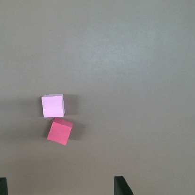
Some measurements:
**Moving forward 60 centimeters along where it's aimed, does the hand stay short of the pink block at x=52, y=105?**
no

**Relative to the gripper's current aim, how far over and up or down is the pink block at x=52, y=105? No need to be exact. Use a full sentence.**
To aim the arm at the pink block at x=52, y=105, jog it 5 centimeters left and 4 centimeters up.

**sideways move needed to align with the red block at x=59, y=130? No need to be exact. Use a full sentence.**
To be in line with the red block at x=59, y=130, the fingertips should slide 3 centimeters left.

